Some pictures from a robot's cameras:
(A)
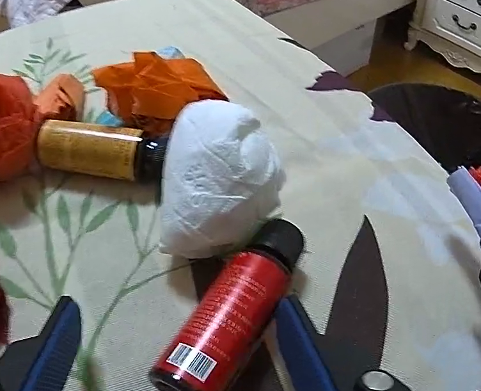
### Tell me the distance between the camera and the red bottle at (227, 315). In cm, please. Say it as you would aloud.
Eleven centimetres

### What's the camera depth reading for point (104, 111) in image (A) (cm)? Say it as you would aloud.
Twenty-one centimetres

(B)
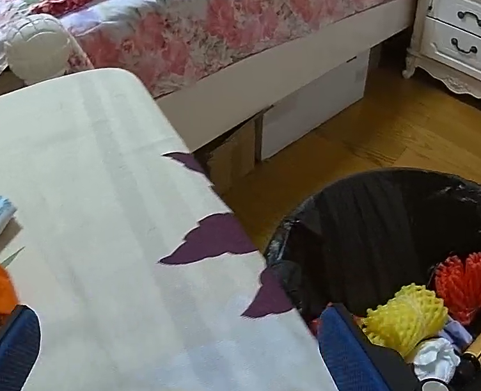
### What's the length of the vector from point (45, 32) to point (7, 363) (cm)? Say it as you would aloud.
Forty-eight centimetres

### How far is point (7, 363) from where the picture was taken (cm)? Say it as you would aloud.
Eight centimetres

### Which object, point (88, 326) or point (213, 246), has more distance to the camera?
Point (213, 246)

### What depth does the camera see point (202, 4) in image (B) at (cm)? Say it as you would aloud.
Sixty-eight centimetres

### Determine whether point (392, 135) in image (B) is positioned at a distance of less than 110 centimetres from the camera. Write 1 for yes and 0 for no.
0

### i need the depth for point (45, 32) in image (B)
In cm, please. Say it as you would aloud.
Forty-four centimetres

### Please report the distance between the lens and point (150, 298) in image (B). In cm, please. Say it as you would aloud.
Sixteen centimetres

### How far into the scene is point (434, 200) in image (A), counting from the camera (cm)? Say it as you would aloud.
Nineteen centimetres

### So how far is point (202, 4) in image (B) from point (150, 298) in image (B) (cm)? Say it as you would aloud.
Sixty-six centimetres

